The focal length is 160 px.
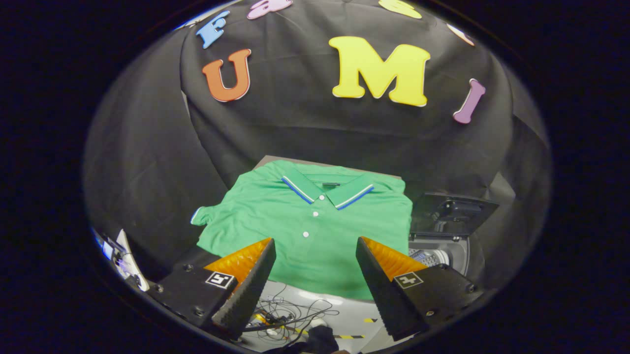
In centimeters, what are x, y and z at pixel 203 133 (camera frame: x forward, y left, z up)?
(70.0, 67.5, 30.3)

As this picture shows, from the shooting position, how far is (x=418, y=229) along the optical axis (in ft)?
1.411

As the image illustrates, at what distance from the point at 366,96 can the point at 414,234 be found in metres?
0.572

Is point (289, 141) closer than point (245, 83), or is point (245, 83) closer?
point (245, 83)

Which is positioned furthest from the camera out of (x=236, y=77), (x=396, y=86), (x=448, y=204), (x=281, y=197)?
(x=236, y=77)

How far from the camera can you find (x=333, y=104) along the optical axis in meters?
0.540

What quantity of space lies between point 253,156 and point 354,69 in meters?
0.703

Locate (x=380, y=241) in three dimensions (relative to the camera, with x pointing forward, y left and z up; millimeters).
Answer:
(216, -95, -110)

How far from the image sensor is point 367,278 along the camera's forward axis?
0.099 m

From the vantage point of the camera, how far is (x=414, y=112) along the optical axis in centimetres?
48.5

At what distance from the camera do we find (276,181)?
0.991 feet

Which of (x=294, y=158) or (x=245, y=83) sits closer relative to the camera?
(x=245, y=83)

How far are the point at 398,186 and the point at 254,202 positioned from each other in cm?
29.1

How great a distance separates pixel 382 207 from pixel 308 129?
52.2 cm

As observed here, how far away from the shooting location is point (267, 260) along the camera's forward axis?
0.113 m

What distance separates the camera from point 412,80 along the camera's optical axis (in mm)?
372

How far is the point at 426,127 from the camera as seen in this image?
1.727 ft

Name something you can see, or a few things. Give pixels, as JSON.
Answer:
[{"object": "table", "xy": [275, 160]}]
